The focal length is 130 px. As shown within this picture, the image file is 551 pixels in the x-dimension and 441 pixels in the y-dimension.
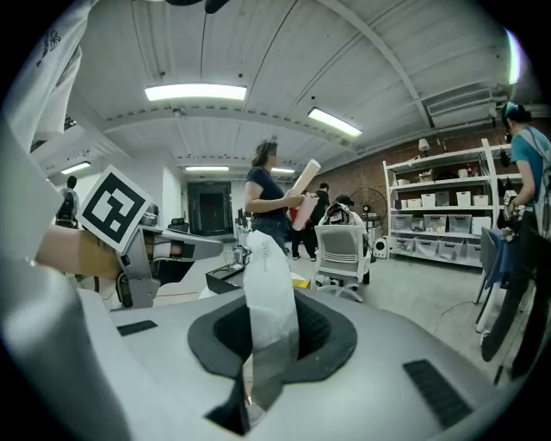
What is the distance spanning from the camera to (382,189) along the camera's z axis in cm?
261.7

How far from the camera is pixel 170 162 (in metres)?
2.698

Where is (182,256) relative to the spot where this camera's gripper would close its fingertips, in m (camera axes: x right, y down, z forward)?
(-0.105, -0.011, 0.029)

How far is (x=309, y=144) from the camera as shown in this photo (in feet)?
10.121

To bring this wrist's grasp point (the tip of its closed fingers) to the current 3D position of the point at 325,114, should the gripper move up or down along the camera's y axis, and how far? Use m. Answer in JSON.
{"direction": "up", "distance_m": 1.654}

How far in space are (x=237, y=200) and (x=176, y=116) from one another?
3.850m

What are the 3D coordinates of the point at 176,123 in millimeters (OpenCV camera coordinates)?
(-1871, -1836, 1737)

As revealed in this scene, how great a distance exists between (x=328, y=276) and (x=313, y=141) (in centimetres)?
315.8

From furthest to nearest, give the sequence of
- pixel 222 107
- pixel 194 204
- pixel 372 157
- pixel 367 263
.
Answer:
pixel 194 204 → pixel 372 157 → pixel 222 107 → pixel 367 263

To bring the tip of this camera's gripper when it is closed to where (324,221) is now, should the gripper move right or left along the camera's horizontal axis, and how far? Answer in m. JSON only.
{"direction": "right", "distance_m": 0.531}

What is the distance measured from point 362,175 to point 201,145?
4.264 m

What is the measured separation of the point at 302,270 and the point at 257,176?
1873 mm

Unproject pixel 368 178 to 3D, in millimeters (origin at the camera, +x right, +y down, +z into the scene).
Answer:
(2468, -1127, 2929)

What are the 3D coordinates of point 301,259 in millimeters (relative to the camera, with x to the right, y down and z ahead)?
(563, 832, 2722)

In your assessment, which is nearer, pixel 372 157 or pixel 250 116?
pixel 250 116

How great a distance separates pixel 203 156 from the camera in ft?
10.690

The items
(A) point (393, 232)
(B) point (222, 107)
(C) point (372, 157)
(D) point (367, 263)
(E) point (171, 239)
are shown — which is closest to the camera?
(E) point (171, 239)

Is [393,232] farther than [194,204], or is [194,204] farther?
[194,204]

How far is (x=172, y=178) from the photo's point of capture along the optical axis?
2.987m

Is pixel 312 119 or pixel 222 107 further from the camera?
pixel 312 119

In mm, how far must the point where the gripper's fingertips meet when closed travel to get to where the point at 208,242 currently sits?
109

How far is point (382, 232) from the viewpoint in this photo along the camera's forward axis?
2.666m

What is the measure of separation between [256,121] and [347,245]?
2.353m

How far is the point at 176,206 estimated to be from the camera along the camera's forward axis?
3320 mm

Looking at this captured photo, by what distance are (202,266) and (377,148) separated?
16.215 feet

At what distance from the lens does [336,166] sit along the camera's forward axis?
144.96 inches

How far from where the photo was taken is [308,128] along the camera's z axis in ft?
7.803
